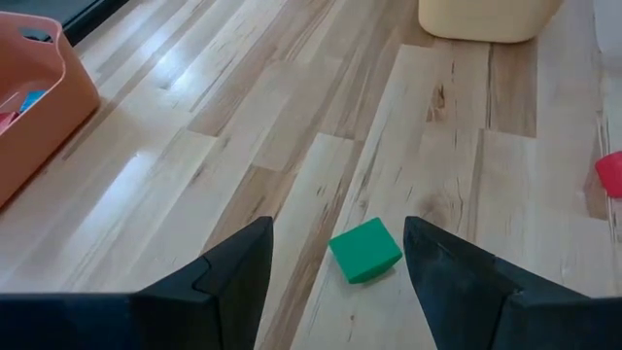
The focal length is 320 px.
Query: Could you check if the red block at (605, 171) is to the left or right of the orange bin at (40, 64) in this image?
Result: right
Query: Does the small green block at (365, 249) come in narrower than 2 centimetres? True or false?
Result: false
Query: Benchmarked against the orange bin at (40, 64), is the red block at (605, 171) farther or closer from the viewer's standpoint?
Result: closer
Query: How does the small green block at (365, 249) compare with the orange bin at (40, 64) in distance from the camera? Answer farther or closer.
Result: closer
